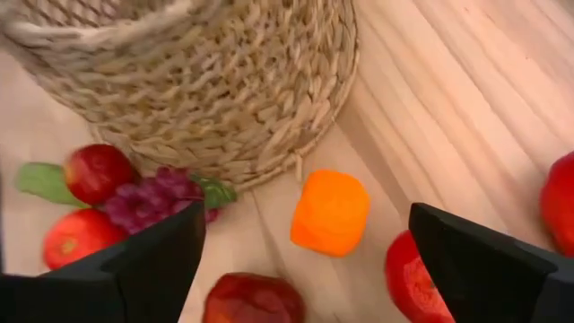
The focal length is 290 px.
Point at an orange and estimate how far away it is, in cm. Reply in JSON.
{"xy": [332, 211], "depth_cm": 22.7}
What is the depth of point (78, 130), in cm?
38.6
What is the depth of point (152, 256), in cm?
7.0
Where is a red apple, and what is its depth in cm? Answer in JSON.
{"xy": [99, 170], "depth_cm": 29.1}
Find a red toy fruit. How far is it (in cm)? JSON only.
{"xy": [84, 232], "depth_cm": 27.9}
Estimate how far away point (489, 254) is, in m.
0.071
